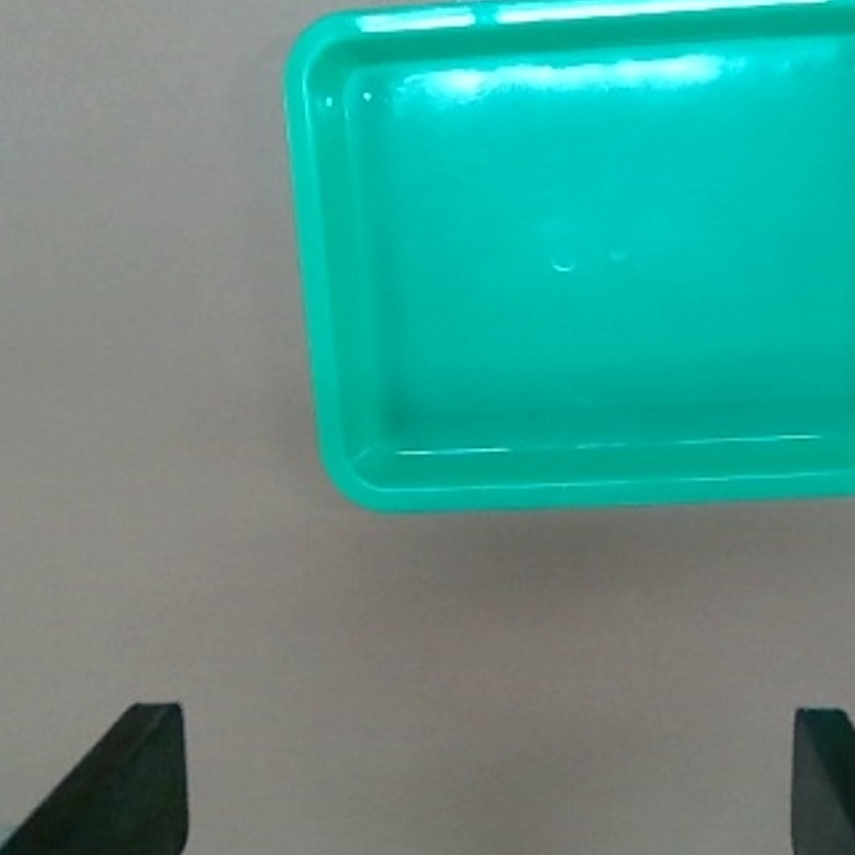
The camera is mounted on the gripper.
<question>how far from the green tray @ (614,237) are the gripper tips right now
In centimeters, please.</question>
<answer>41.8 cm</answer>
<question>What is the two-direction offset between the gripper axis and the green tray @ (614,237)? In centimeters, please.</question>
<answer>right 4.0 cm and up 8.3 cm</answer>
